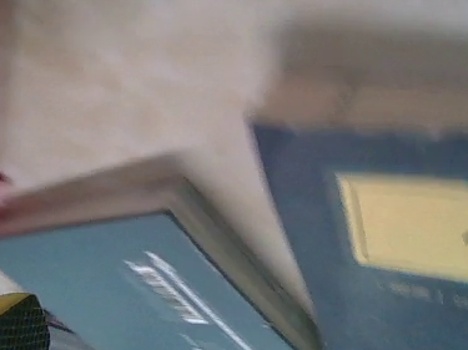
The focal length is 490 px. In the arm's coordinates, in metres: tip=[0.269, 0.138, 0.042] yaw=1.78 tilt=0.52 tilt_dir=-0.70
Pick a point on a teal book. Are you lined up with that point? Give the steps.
Teal book: pixel (134, 295)
Going straight down, the gripper lands at: (326, 231)
Offset right in the image ~ -0.068 m
Offset up in the image ~ -0.076 m
Image right, in the arm's axes = (cos(yaw), sin(yaw)) = (cos(1.78), sin(1.78)) = (-0.208, 0.978)
Image up, in the arm's axes = (-sin(yaw), cos(yaw)) = (-0.978, -0.208)
Move = offset right * image right + offset up * image up = -0.068 * (-0.208, 0.978) + (-0.076) * (-0.978, -0.208) = (0.088, -0.051) m
Target = tip + move = (0.269, 0.138) + (0.088, -0.051) = (0.357, 0.087) m
Distance to move = sqrt(0.088**2 + (-0.051)**2) = 0.102 m
Lined up (within 0.02 m)? 0.102 >= 0.02, so no
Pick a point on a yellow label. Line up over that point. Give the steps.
Yellow label: pixel (446, 249)
Going straight down, the gripper lands at: (326, 231)
Offset right in the image ~ 0.025 m
Offset up in the image ~ 0.006 m, after correcting for the viewing angle (in raw pixels, the point is below the landing spot)
Image right, in the arm's axes = (cos(yaw), sin(yaw)) = (cos(1.78), sin(1.78)) = (-0.208, 0.978)
Image up, in the arm's axes = (-sin(yaw), cos(yaw)) = (-0.978, -0.208)
Move = offset right * image right + offset up * image up = 0.025 * (-0.208, 0.978) + 0.006 * (-0.978, -0.208) = (-0.011, 0.023) m
Target = tip + move = (0.269, 0.138) + (-0.011, 0.023) = (0.258, 0.161) m
Distance to move = sqrt((-0.011)**2 + 0.023**2) = 0.025 m
Lined up already (within 0.02 m)? 0.025 >= 0.02, so no
